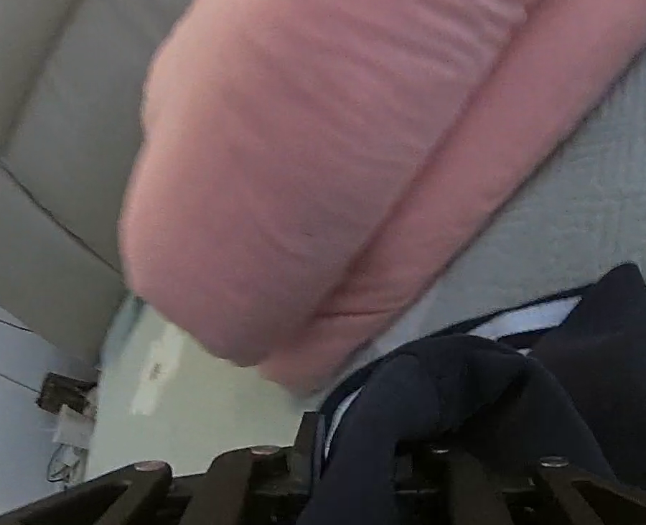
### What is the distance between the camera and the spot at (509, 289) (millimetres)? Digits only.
219

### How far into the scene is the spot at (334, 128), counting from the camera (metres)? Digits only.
0.20

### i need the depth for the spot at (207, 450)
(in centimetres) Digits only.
37

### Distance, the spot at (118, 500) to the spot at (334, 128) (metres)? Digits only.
0.16

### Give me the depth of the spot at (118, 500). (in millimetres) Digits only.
74

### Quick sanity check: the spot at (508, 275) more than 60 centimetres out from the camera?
No.

